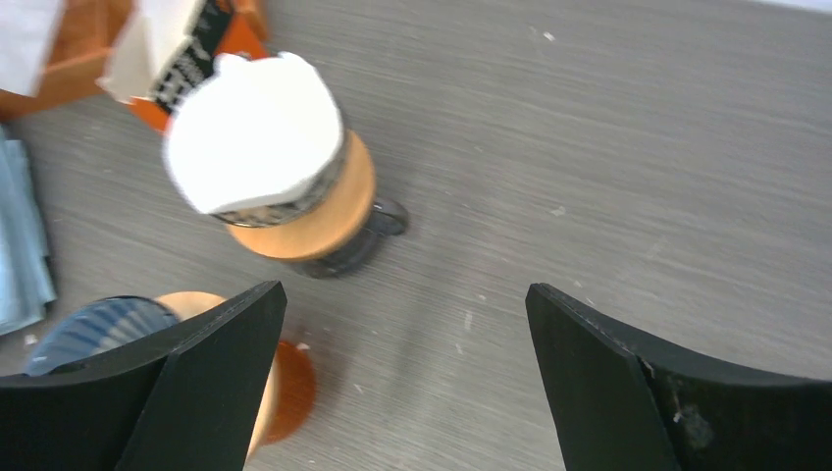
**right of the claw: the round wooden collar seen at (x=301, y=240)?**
no

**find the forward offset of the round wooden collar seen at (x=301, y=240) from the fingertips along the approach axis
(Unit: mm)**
~115 mm

